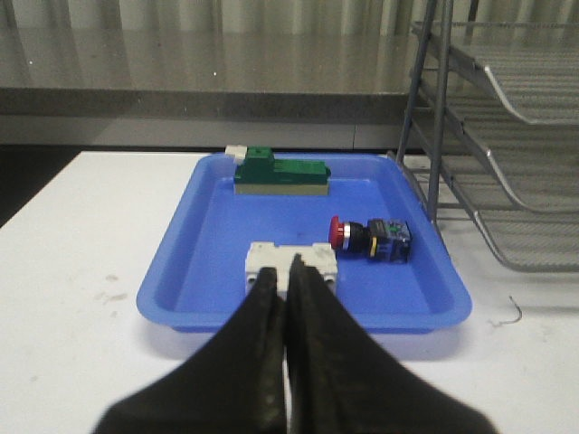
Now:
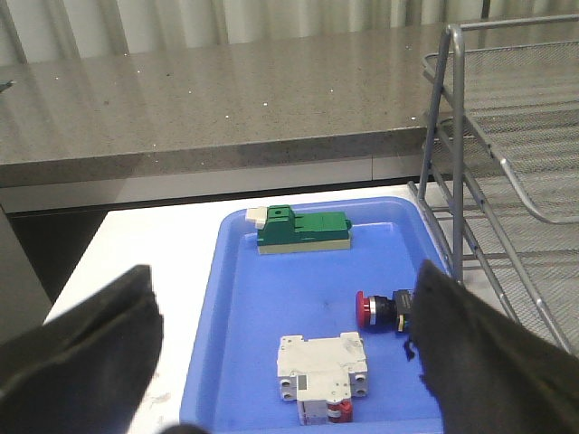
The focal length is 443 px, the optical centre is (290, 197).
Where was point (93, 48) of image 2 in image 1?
[86, 23]
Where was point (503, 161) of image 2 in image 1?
[487, 68]
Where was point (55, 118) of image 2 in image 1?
[37, 63]
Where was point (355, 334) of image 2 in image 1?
[328, 245]
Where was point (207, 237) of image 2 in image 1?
[182, 178]
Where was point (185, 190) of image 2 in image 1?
[164, 137]
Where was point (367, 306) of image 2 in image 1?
[341, 230]
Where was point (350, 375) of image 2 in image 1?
[320, 276]
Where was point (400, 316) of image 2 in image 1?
[373, 239]
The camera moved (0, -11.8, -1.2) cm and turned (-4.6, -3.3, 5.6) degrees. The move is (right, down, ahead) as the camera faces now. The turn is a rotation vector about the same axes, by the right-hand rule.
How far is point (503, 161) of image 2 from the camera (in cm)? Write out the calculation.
In image 1: (487, 68)
Lens distortion: small
With the camera's turn undone = (487, 68) rotated by (4.6, 3.3, -5.6) degrees = (509, 3)
Parallax in y = 3 − 161 = -158 px
Pixels from centre = 3 − 197 = -194 px
Depth = (focal length × move down − pixels from centre × move ahead) ÷ parallax = (443 × (-11.8) − (-194) × (-1.2)) ÷ (-158) = (-5227.4 − 232.8) ÷ (-158) = -5460.2 ÷ (-158) = 34.6 cm
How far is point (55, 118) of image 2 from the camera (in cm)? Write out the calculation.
In image 1: (37, 63)
Lens distortion: small
With the camera's turn undone = (37, 63) rotated by (4.6, 3.3, -5.6) degrees = (51, 52)
Parallax in y = 52 − 118 = -66 px
Pixels from centre = 52 − 197 = -145 px
Depth = (focal length × move down − pixels from centre × move ahead) ÷ parallax = (443 × (-11.8) − (-145) × (-1.2)) ÷ (-66) = (-5227.4 − 174) ÷ (-66) = -5401.4 ÷ (-66) = 81.8 cm
